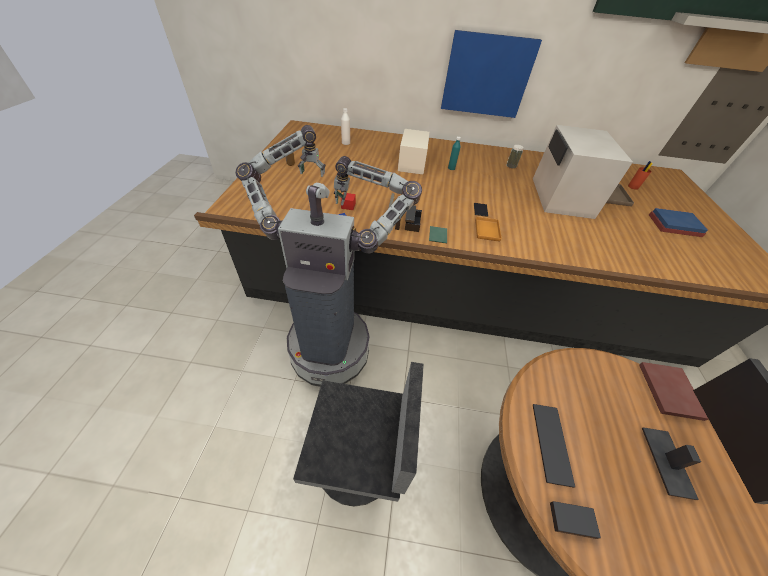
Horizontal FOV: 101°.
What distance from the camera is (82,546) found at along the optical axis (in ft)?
5.414

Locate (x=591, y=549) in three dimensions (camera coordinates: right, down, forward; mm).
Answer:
(736, 928, 1131)

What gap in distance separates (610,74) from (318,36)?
8.513 ft

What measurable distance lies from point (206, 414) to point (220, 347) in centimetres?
52.3

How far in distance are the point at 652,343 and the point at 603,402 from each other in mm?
1403

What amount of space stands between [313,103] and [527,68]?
2.043 metres

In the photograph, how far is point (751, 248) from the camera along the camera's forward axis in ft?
7.510

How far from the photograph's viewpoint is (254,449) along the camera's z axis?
6.595 ft

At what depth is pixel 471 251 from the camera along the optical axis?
1998 millimetres

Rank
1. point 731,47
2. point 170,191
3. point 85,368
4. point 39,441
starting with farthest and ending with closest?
point 170,191
point 731,47
point 85,368
point 39,441

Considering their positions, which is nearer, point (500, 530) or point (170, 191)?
point (500, 530)

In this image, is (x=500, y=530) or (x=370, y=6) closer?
(x=500, y=530)

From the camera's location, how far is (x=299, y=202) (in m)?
2.306

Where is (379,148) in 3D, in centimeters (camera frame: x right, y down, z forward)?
(-4.2, -130.9, 299.0)

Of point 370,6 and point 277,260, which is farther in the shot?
point 370,6

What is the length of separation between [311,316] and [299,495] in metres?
1.057

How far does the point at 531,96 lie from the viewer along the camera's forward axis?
2.972m

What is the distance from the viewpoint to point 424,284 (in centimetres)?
234.6

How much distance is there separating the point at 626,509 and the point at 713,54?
347.4cm

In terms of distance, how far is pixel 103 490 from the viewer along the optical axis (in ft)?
5.959

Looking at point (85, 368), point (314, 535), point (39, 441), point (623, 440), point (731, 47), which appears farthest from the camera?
point (731, 47)

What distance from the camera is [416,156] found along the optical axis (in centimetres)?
260.1

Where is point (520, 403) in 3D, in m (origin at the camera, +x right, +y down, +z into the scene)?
(0.634, 0.536, 1.480)
